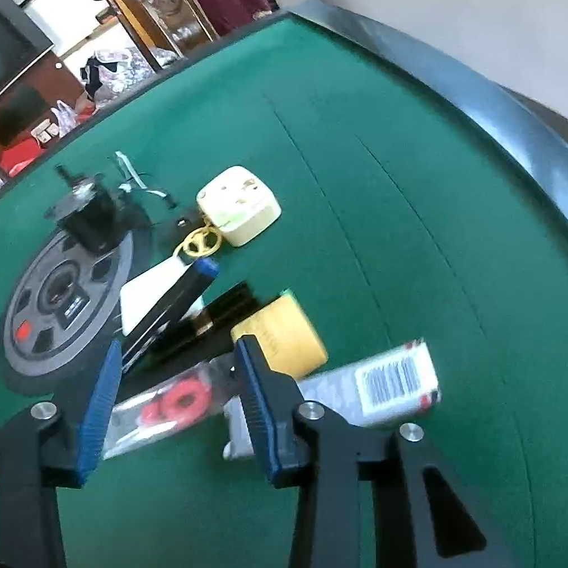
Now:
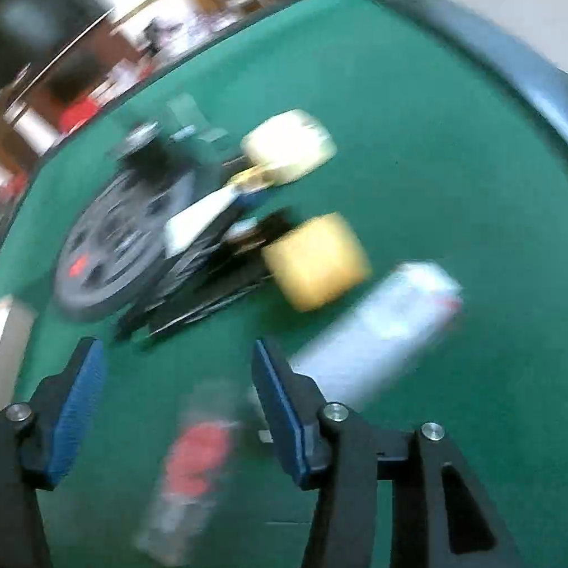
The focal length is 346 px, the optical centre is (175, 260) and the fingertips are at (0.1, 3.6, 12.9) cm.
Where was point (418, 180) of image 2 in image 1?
[380, 239]
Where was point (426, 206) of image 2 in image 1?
[391, 270]
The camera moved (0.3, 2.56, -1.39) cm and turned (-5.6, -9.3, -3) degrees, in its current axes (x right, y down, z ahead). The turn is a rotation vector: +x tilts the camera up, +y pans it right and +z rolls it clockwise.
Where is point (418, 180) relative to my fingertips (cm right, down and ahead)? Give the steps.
Match in image 1: (380, 239)
Lens distortion: too large to triangulate
Estimated depth ≈ 16.3 cm
Right of the camera ≈ 14.3 cm
Down from the camera ≈ -4.7 cm
From the fingertips = (right, down, depth) − fingertips = (14.3, -4.7, 16.3) − (0.1, 3.6, 12.9) = (14.2, -8.3, 3.4) cm
Is that point where the fingertips would close? no
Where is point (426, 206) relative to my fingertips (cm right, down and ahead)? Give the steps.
Match in image 1: (391, 270)
Lens distortion: too large to triangulate
Estimated depth ≈ 15.3 cm
Right of the camera ≈ 14.0 cm
Down from the camera ≈ -3.0 cm
From the fingertips = (right, down, depth) − fingertips = (14.0, -3.0, 15.3) − (0.1, 3.6, 12.9) = (13.9, -6.6, 2.4) cm
Is that point where the fingertips would close? no
